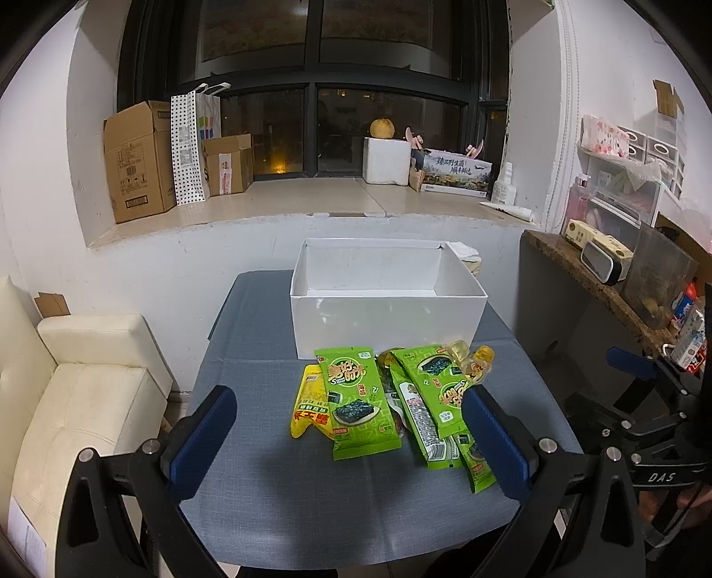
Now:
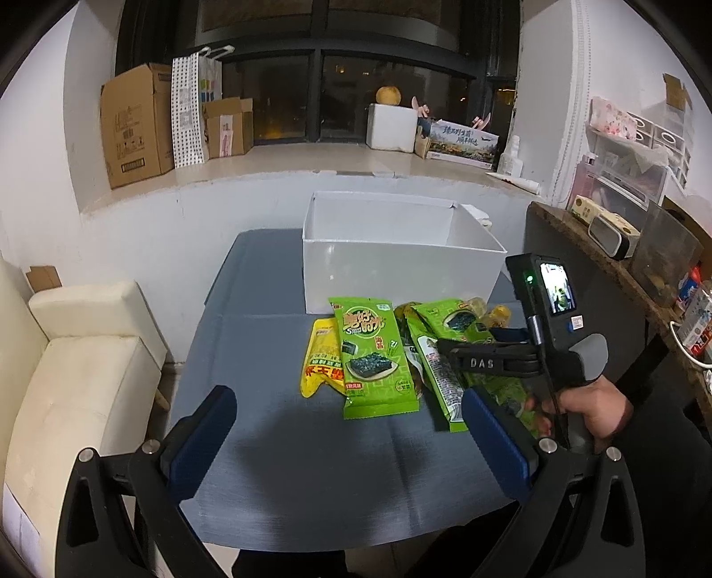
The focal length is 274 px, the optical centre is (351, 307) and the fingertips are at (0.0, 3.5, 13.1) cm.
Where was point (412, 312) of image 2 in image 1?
[392, 358]
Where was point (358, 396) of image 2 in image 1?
[344, 440]
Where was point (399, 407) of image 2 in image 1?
[382, 446]
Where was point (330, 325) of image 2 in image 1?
[319, 371]
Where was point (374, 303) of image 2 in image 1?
[357, 352]
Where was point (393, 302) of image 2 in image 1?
[375, 349]
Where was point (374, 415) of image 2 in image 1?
[359, 454]
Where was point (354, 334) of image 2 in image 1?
[338, 384]
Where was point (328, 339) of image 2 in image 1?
[316, 386]
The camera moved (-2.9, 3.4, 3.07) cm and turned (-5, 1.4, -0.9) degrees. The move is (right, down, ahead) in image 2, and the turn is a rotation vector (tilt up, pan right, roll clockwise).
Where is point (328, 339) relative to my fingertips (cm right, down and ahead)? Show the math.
In image 1: (316, 386)
Lens distortion: too large to triangulate
Depth ≈ 33.4 cm
Right of the camera = (x - centre x) · depth / focal length = (328 - 351) · 33.4 / 274 = -2.8 cm
Down from the camera = (y - centre y) · depth / focal length = (339 - 307) · 33.4 / 274 = 3.9 cm
From the fingertips = (right, down, depth) - fingertips = (-2.8, 3.9, 33.4) - (0.0, 3.5, 13.1) = (-2.8, 0.4, 20.3) cm
Between the fingers? no
